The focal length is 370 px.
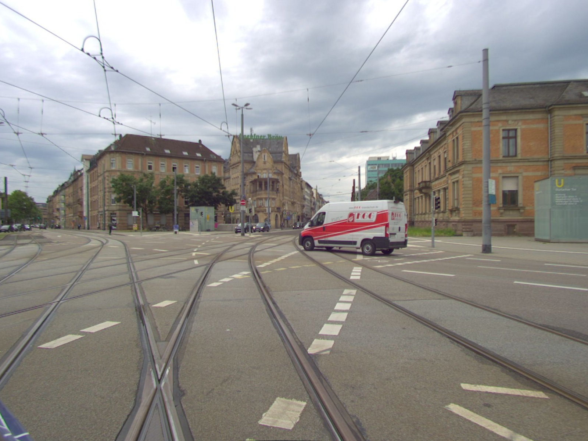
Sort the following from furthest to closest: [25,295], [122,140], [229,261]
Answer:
[122,140]
[229,261]
[25,295]

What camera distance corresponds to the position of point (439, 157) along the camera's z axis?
46032 mm

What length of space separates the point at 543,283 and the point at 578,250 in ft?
38.3

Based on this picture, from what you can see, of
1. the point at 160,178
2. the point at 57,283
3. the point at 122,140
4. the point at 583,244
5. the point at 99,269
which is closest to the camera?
the point at 57,283

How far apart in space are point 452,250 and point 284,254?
929cm

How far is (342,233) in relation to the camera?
17.5m

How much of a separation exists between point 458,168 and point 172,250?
2775 centimetres

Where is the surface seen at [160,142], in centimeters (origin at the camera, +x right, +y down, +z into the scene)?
(-2910, -1660, 7894)

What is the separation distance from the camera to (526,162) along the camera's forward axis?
3243 cm

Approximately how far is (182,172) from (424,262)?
209 ft

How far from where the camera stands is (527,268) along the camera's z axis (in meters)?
12.1

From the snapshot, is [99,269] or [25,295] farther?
[99,269]

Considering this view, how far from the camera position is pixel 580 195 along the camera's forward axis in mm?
23779

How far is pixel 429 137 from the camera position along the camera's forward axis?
5095 centimetres

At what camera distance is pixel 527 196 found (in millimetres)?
32442

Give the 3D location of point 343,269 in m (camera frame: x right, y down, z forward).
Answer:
(1.45, 1.41, 10.92)

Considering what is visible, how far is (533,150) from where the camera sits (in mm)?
32375

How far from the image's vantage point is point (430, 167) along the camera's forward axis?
51.2 metres

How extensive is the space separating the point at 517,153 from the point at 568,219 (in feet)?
34.1

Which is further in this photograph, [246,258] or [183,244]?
[183,244]

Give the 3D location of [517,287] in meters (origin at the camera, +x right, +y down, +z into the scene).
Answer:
(4.85, 1.42, 8.11)

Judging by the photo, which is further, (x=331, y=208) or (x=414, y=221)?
(x=331, y=208)

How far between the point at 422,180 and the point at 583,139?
19.5 m
